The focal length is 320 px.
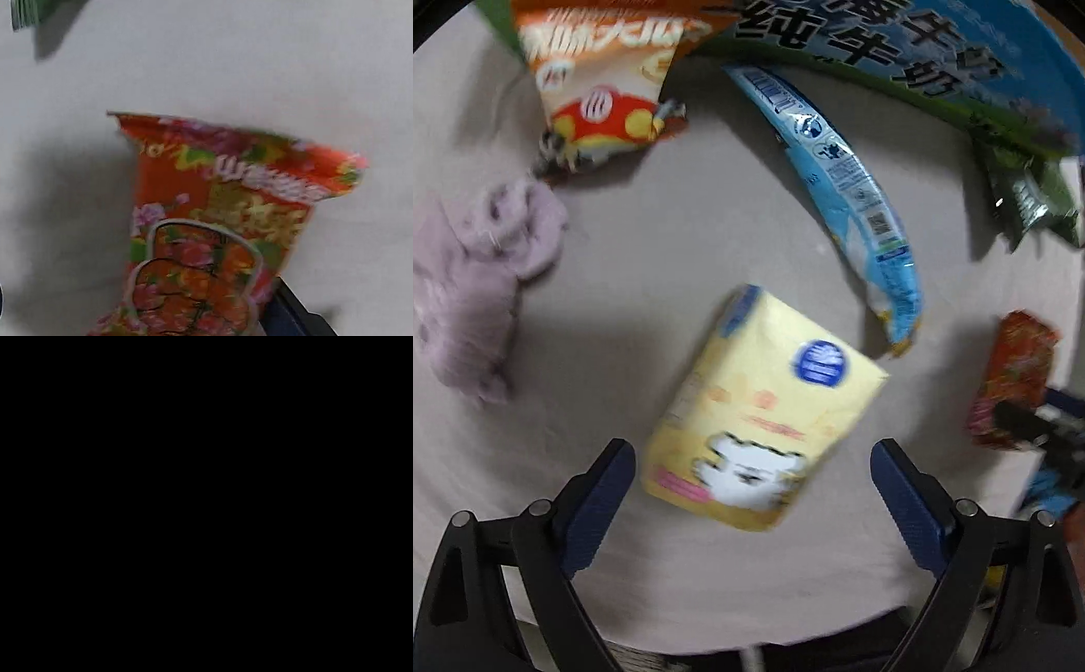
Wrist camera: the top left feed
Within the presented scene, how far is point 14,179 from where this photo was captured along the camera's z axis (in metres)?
0.125

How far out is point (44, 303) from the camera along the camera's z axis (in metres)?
0.136

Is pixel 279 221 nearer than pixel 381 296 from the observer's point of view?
Yes

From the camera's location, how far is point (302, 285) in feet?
0.416

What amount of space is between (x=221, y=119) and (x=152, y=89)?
28 mm

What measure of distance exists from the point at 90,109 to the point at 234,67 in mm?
57

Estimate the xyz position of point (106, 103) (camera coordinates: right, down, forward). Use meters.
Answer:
(-0.037, -0.025, 0.117)

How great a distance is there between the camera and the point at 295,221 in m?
0.099

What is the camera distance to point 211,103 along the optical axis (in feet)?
0.380

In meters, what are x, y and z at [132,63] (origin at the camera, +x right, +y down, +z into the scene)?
(-0.026, -0.039, 0.114)

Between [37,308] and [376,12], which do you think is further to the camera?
[37,308]

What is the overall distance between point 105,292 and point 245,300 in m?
0.066

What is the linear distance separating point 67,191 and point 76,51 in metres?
0.058

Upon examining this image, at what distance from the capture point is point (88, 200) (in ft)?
0.411

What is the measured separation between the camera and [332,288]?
0.127 meters

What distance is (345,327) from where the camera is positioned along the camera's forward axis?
0.130m

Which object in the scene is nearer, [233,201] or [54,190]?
[233,201]

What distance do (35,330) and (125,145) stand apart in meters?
0.116

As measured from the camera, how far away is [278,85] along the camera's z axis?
0.114 meters

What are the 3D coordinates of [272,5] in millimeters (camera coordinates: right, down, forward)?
(27, -60, 108)
